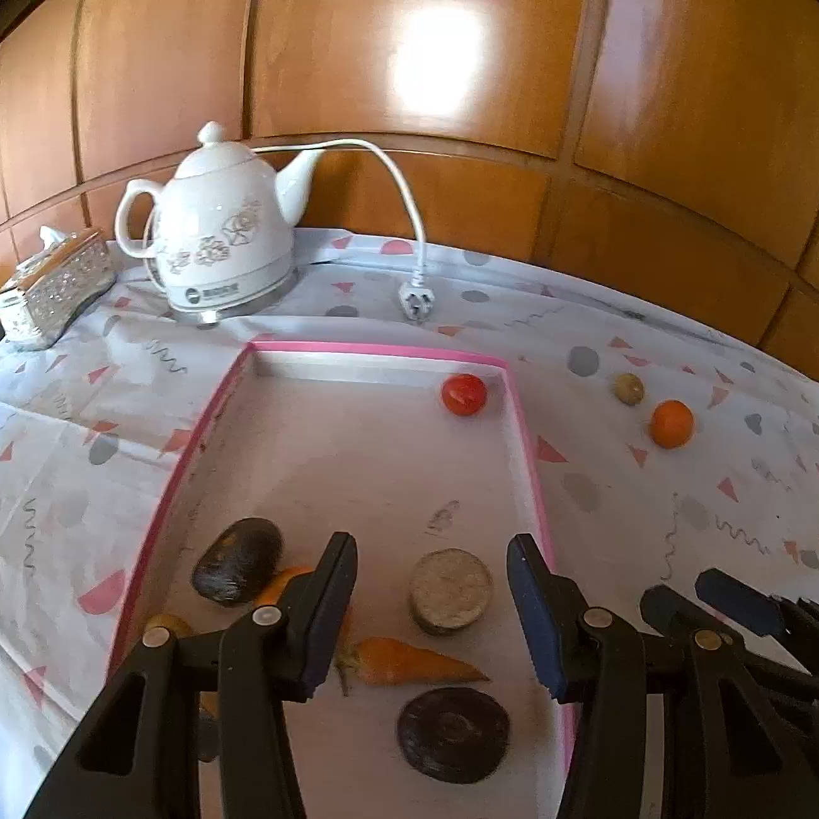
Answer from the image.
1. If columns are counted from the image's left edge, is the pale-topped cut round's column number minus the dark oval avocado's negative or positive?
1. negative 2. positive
2
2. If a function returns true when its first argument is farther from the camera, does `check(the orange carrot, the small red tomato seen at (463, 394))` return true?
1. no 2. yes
1
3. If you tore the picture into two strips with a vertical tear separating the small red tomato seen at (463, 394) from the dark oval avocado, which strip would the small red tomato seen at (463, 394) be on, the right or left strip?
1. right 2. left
1
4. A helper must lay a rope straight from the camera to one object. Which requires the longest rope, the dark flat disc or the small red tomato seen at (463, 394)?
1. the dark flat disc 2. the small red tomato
2
